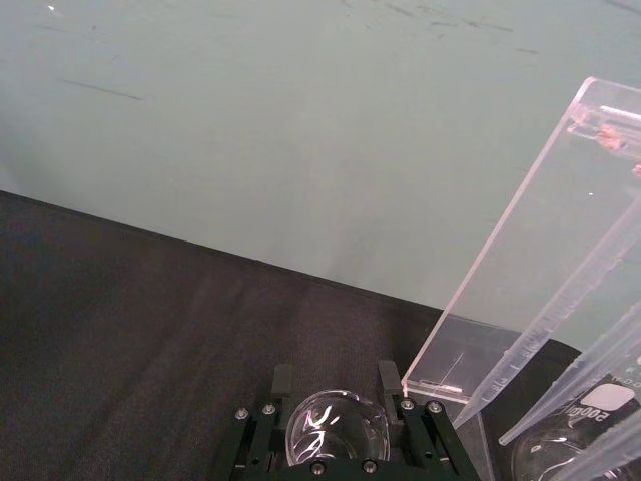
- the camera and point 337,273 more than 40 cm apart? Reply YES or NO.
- YES
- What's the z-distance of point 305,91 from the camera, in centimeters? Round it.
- 47 cm
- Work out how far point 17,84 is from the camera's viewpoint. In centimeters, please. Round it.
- 53 cm
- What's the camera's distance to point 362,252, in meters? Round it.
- 0.62 m
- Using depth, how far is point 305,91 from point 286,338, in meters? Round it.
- 0.33 m
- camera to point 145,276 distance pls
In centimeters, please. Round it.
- 26 cm
